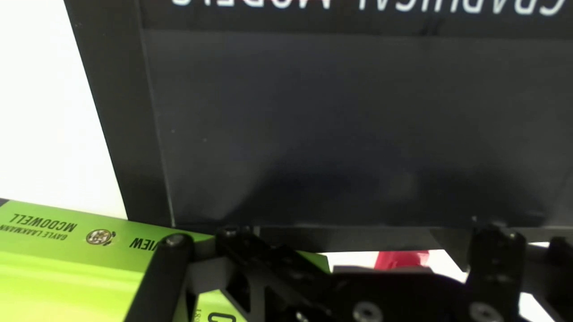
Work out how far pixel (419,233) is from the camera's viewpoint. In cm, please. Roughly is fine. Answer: 22 cm
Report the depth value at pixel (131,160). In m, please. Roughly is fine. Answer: 0.20 m
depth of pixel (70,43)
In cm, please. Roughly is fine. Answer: 17 cm
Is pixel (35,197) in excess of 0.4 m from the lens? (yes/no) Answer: No
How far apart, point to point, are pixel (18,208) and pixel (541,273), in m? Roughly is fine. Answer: 0.28 m
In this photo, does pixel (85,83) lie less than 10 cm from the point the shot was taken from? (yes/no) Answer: No
